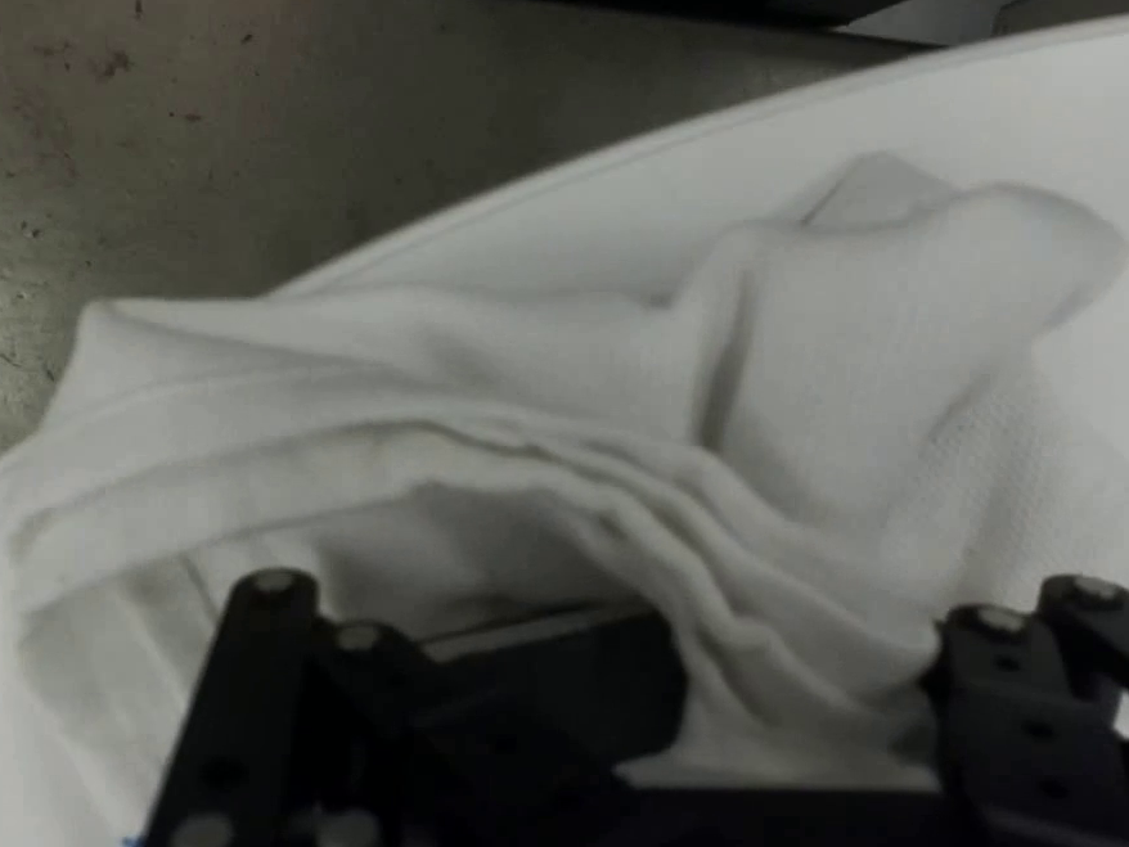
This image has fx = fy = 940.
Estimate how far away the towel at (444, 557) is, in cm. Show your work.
Real size ≈ 17.0 cm
Edge pixels: (21, 638), (1096, 433)
Size in the image = √((1096 - 21)² + (638 - 433)²) = 1094 px
Distance = focal length × real size / size in the image = 940 × 17.0 / 1094 = 14.6 cm
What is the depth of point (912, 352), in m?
0.139
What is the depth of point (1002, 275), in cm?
13.7
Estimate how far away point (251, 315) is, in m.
0.143
